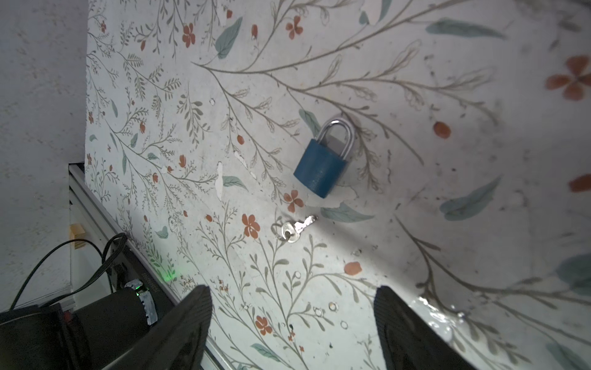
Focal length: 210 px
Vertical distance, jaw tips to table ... 5 cm
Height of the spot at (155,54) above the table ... 0 cm
